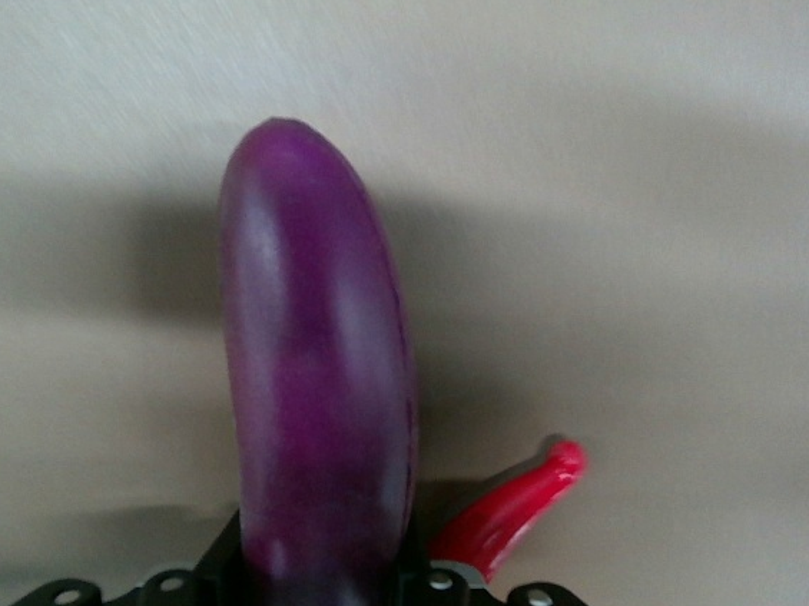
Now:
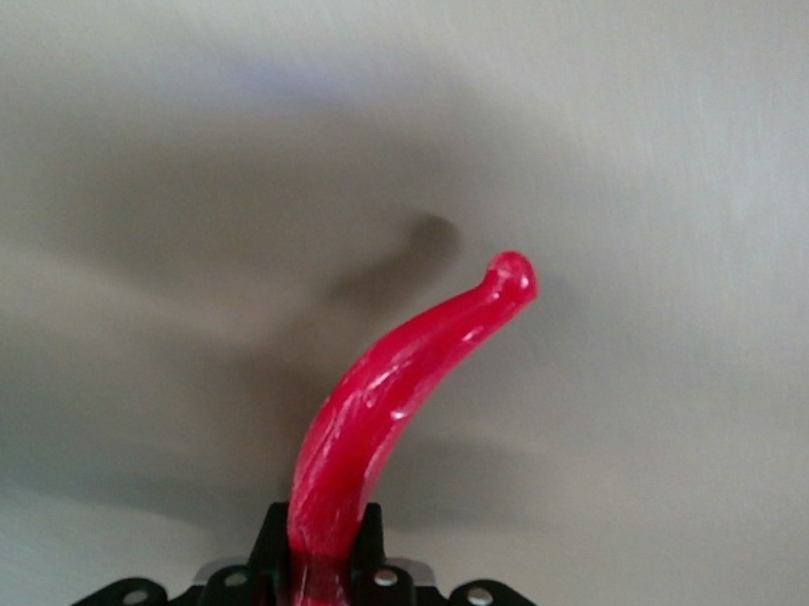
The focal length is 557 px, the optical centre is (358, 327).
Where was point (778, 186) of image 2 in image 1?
[640, 228]
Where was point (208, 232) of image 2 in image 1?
[162, 412]
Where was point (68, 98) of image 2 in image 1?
[17, 343]
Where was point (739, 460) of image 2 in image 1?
[715, 463]
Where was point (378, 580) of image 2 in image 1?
on the gripper
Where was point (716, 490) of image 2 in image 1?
[706, 496]
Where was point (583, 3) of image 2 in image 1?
[411, 146]
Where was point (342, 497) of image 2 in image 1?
moved
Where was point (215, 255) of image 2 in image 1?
[174, 429]
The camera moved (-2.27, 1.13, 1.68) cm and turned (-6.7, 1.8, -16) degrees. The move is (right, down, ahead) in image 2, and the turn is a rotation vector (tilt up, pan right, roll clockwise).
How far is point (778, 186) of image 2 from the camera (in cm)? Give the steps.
In image 1: (640, 228)
Lens distortion: small
Without the rotation = (640, 228) rotated by (6.7, -1.8, 16) degrees = (649, 243)
Parallax in x = 649 − 778 = -129 px
Pixels from centre = 649 − 358 = 291 px
Depth = (focal length × move right − pixels from centre × move ahead) / parallax = (557 × (-2.27) − 291 × 1.68) / (-129) = (-1264.39 − 488.88) / (-129) = -1753.27 / (-129) = 13.6 cm
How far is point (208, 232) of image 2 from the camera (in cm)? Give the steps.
In image 1: (162, 412)
Lens distortion: small
Without the rotation = (162, 412) rotated by (6.7, -1.8, 16) degrees = (136, 288)
Parallax in x = 136 − 208 = -72 px
Pixels from centre = 136 − 358 = -222 px
Depth = (focal length × move right − pixels from centre × move ahead) / parallax = (557 × (-2.27) − (-222) × 1.68) / (-72) = (-1264.39 − (-372.96)) / (-72) = -891.43 / (-72) = 12.4 cm
